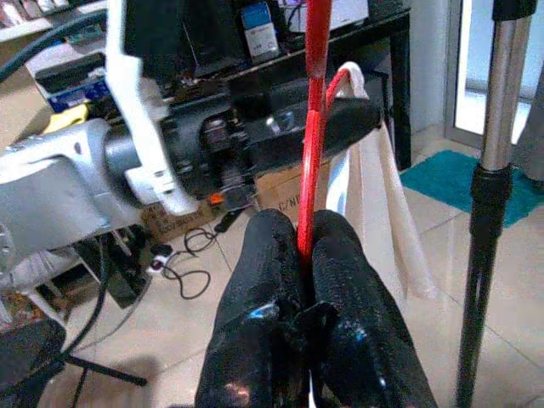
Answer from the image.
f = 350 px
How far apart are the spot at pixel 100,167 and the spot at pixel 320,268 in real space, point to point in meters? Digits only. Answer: 0.139
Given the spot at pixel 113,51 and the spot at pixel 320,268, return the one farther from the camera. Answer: spot at pixel 113,51
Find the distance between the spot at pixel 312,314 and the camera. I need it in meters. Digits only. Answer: 0.061
